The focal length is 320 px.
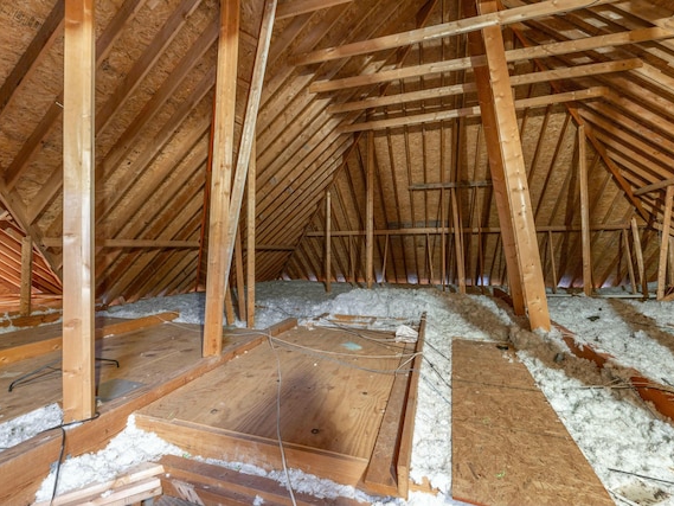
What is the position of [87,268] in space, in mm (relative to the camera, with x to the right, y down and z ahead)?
(-1111, 69, 1433)

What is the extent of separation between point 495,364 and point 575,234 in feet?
19.9

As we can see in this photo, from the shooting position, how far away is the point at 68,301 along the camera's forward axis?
144 cm

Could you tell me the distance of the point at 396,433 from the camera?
1.55m

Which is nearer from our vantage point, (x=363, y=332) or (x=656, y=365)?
(x=656, y=365)

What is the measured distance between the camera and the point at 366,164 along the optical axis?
6832mm

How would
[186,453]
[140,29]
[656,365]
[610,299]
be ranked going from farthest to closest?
1. [610,299]
2. [140,29]
3. [656,365]
4. [186,453]

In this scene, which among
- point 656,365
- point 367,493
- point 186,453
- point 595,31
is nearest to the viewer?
point 367,493

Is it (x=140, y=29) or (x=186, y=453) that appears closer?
(x=186, y=453)

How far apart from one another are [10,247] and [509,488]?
21.1 feet

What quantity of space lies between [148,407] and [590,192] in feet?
25.3

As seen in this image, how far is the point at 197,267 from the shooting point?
6.37 metres

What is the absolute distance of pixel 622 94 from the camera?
4.15 m

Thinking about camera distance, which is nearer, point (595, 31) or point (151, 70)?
point (151, 70)

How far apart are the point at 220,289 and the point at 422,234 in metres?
6.30

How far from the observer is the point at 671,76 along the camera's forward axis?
3.42 meters

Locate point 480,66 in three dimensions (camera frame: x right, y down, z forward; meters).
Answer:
(1.67, -2.17, 3.72)

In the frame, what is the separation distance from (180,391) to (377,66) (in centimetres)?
505

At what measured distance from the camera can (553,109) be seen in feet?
17.9

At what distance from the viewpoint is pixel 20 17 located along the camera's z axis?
2.33m

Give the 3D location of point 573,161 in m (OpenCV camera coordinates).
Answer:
(4.42, -1.70, 5.95)

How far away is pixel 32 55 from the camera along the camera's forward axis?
2.50 metres

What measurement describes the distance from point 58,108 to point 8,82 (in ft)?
1.09
